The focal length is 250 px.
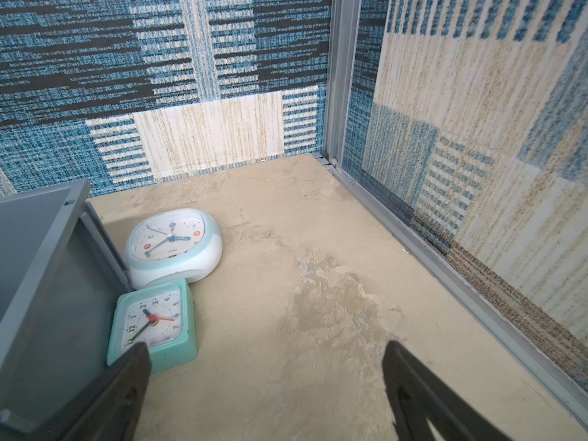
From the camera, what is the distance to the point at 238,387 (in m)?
0.189

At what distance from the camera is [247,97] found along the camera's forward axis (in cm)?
43.2

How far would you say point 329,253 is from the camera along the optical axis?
304 millimetres

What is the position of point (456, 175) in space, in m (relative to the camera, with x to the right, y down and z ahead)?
(0.176, -0.047, 0.294)

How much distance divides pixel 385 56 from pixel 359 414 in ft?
1.252

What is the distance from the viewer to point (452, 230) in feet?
1.037

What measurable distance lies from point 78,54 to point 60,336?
372 millimetres

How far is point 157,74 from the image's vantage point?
1.186 feet

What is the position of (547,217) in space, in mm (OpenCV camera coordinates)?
(206, -2, 227)

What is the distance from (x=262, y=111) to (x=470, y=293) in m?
0.395

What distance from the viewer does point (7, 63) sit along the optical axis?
0.288 meters

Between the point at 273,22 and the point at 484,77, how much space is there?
0.303m

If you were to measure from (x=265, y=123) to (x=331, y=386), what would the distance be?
410 millimetres

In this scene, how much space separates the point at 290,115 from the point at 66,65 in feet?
1.159

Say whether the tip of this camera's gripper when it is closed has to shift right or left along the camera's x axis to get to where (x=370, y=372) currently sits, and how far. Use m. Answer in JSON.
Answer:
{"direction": "right", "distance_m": 0.069}

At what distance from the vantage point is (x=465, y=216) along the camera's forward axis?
0.297 m

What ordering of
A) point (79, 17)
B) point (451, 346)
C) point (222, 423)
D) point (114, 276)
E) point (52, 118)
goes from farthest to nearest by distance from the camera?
1. point (52, 118)
2. point (79, 17)
3. point (451, 346)
4. point (114, 276)
5. point (222, 423)

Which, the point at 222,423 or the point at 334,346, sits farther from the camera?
the point at 334,346

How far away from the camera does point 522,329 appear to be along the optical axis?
267mm

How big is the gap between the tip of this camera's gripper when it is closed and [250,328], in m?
0.141

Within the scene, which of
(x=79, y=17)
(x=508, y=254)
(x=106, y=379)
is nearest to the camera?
(x=106, y=379)

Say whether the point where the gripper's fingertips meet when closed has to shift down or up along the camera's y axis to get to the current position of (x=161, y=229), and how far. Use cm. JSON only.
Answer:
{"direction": "up", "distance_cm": 4.0}

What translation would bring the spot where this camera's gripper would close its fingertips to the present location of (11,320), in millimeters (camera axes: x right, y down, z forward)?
(-123, -6, 7)

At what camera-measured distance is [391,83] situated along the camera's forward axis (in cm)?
34.9

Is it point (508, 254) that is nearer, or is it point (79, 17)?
point (508, 254)

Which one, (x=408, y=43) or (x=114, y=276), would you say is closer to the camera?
(x=114, y=276)

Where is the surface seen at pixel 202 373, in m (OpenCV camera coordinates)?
(-0.075, 0.115, 0.194)
